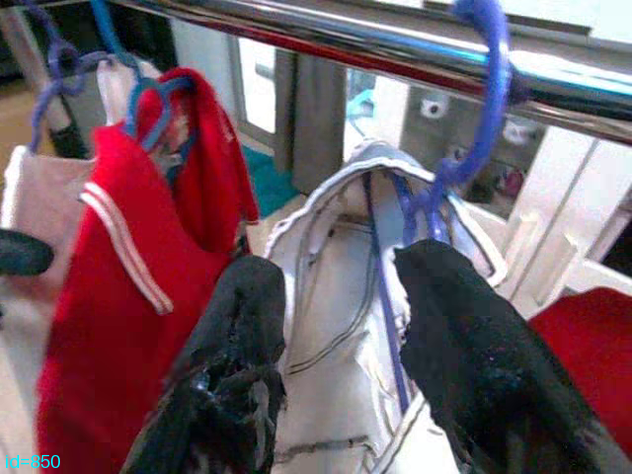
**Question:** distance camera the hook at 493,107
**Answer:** 11.2 cm

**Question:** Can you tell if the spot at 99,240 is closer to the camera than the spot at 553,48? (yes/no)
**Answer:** No

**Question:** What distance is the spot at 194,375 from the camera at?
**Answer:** 6.2 cm

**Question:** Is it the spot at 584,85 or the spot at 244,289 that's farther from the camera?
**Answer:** The spot at 584,85

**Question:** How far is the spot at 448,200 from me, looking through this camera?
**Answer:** 13.7 cm

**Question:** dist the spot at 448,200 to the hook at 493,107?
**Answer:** 3.5 cm

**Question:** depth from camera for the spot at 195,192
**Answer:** 39.3 cm

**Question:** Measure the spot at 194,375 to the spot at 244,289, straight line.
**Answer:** 2.2 cm

